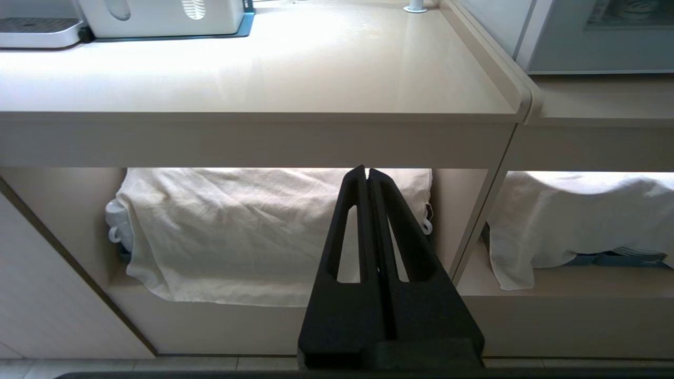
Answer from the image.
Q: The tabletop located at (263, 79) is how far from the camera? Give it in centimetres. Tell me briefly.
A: Around 54.4 centimetres.
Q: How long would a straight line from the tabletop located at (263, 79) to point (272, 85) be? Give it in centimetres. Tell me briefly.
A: About 2.8 centimetres apart.
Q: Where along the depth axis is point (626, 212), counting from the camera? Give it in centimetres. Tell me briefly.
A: Around 76.1 centimetres.
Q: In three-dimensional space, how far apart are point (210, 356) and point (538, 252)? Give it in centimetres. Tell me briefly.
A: roughly 99.9 centimetres
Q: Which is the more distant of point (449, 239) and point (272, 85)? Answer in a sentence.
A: Point (449, 239) is deeper.
